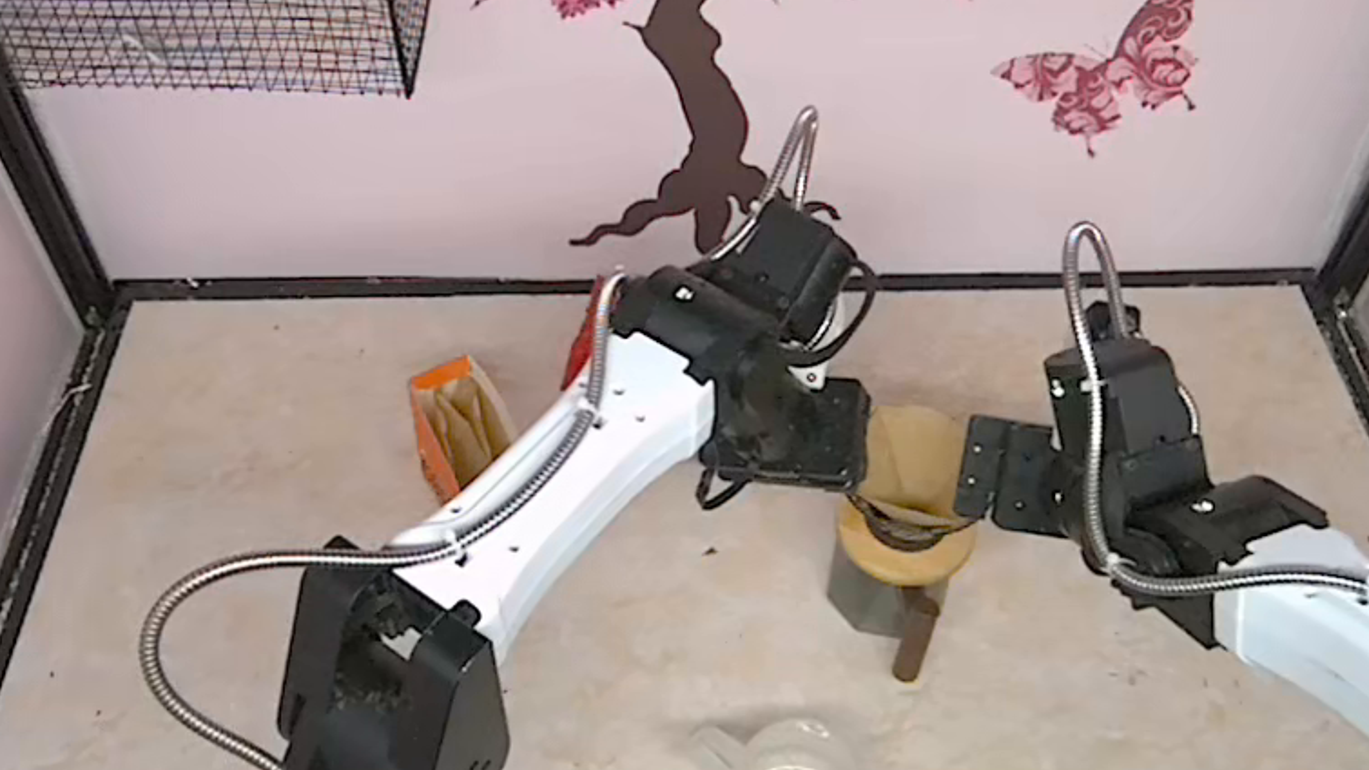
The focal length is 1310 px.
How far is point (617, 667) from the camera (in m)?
0.984
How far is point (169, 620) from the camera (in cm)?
54.1
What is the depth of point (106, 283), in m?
1.236
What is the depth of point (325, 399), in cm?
115.1
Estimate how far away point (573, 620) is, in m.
1.008
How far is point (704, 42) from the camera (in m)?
1.092
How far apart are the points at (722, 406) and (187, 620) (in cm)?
27.6
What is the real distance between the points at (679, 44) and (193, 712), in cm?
72.5
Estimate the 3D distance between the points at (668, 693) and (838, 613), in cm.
14.6
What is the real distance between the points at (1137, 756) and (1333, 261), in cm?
58.2
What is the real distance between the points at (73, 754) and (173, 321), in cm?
42.9
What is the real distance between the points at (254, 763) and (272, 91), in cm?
50.2
